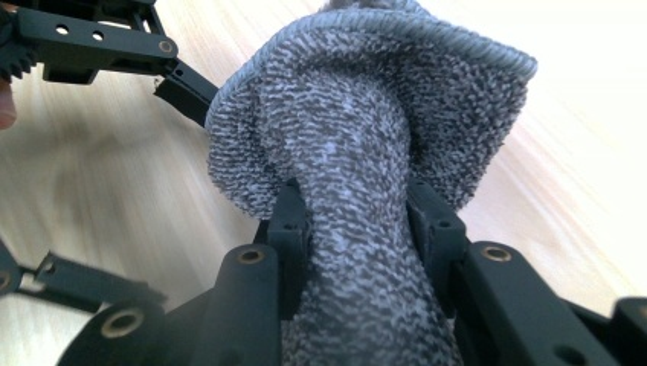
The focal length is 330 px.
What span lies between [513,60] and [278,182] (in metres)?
0.069

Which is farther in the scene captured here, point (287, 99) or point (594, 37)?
point (594, 37)

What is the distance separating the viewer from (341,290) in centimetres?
6.7

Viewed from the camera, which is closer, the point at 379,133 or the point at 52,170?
the point at 379,133

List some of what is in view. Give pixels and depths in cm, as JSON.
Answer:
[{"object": "grey sock", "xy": [366, 138], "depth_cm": 8.2}]

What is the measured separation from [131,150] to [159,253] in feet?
0.196

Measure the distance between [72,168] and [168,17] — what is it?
0.371ft

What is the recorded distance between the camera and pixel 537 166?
0.160m

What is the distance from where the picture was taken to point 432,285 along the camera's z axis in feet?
0.243

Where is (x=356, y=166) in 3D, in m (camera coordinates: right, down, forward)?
(0.008, -0.004, 0.079)

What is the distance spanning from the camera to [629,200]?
0.152 meters

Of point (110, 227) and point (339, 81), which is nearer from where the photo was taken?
point (339, 81)

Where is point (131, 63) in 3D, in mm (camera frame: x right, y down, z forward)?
(-78, -49, 135)

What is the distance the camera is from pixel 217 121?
9.5 centimetres

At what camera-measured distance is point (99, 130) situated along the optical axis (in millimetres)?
176

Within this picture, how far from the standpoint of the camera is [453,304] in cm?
7.1

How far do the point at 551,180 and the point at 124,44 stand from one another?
0.634 feet

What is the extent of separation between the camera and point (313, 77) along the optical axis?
3.38 inches
